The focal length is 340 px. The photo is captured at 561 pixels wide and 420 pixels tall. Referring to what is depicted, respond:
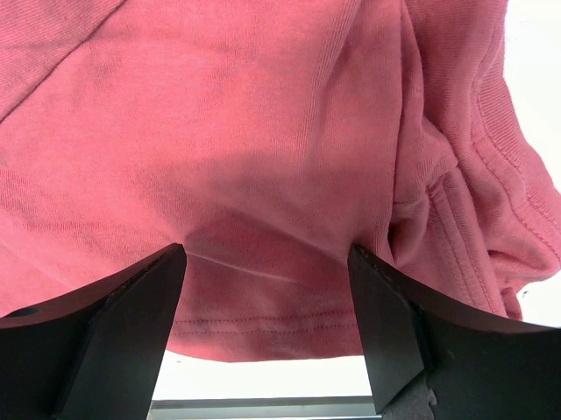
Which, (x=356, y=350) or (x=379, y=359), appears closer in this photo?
(x=379, y=359)

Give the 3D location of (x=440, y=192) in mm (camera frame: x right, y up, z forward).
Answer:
(62, 9, 133)

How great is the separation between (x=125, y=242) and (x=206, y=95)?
0.079m

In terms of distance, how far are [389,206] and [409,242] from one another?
0.023 m

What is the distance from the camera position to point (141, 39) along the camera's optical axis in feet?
0.378

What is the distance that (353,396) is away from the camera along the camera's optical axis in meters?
0.235

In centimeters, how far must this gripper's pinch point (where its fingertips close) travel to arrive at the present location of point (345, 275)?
3.8

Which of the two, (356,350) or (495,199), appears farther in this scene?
(356,350)

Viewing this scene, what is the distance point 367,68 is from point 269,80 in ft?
0.109

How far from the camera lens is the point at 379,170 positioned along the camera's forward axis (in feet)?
0.416

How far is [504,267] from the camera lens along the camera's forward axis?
0.147m

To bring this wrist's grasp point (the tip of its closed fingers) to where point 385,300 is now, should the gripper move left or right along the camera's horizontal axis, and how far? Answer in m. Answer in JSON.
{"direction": "right", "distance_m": 0.037}

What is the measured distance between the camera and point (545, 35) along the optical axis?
4.70 inches

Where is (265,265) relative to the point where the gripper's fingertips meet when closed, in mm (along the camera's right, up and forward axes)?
(-1, -6, 5)

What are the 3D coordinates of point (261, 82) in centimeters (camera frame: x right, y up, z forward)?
(-0.7, 4.5, 11.7)

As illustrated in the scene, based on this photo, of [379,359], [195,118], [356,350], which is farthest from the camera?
[356,350]

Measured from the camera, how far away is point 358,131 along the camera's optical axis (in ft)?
0.403

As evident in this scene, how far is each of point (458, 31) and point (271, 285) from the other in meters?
0.122

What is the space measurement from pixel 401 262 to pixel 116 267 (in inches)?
5.17

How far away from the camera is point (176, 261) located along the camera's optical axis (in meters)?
0.139

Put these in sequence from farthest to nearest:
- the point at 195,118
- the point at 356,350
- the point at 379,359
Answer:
the point at 356,350, the point at 195,118, the point at 379,359

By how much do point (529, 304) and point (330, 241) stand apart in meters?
0.121

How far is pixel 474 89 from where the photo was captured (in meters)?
0.118

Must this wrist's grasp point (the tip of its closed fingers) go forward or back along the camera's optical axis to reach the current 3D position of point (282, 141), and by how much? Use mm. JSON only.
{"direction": "back", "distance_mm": 26}

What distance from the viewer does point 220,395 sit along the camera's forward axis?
0.247m

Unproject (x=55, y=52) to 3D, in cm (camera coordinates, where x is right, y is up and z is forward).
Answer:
(-7.7, 5.5, 11.6)
